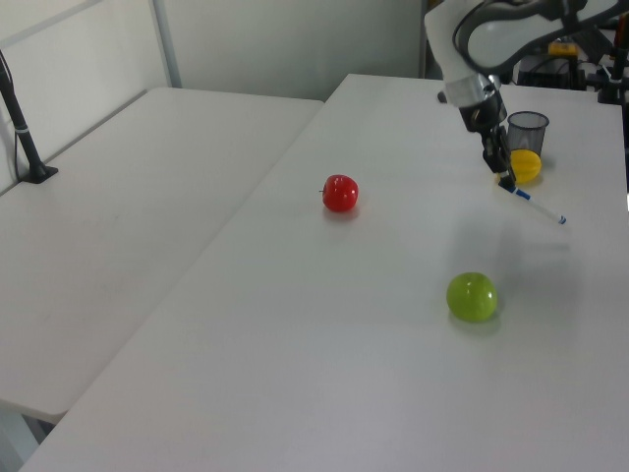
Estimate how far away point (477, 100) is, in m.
1.031
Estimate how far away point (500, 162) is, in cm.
106.3
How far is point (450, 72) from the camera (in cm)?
102.9
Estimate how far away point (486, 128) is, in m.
1.056
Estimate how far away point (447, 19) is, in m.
0.983
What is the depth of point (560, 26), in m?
0.848
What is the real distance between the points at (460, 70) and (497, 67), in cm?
11.8
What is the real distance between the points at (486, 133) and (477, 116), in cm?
3.4
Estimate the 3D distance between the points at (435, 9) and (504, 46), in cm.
16.3
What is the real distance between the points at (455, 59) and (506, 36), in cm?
14.3
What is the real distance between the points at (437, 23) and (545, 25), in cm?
19.4
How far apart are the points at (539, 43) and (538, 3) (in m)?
0.055
